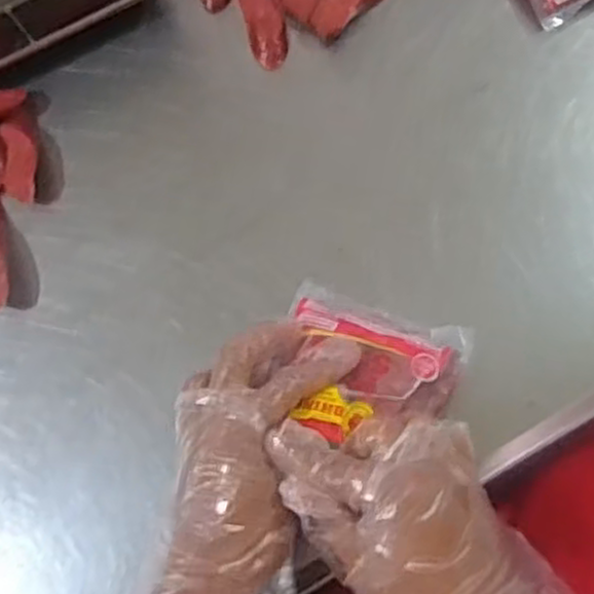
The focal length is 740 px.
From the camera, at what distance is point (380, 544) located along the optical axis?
471mm

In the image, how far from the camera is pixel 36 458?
639 mm

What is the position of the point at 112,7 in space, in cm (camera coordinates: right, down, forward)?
(-17.5, -27.7, 71.9)

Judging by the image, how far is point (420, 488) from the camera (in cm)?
46.4

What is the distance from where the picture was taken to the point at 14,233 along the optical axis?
0.70m

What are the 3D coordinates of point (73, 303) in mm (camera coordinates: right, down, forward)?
(-177, 0, 670)

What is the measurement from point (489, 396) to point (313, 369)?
0.448 ft

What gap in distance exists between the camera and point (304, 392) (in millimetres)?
542

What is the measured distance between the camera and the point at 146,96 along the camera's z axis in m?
0.72

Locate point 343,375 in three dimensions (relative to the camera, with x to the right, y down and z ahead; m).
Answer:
(0.036, 0.054, 0.552)

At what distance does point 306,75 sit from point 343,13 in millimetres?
70

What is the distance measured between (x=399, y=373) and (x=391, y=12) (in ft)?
1.17

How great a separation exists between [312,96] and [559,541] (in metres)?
0.43

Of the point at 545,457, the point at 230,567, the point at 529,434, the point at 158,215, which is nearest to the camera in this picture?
the point at 230,567

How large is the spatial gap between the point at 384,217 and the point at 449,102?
126mm

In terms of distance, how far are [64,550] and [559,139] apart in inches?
19.61

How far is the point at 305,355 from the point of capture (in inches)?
22.03

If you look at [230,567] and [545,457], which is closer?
[230,567]

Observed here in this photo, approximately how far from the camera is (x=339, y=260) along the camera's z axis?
24.83 inches

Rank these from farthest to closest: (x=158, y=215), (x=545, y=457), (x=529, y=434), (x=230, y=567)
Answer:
1. (x=158, y=215)
2. (x=545, y=457)
3. (x=529, y=434)
4. (x=230, y=567)

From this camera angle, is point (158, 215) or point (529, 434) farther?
point (158, 215)

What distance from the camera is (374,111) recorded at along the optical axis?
0.67 metres

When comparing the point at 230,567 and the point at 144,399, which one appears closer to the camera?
the point at 230,567
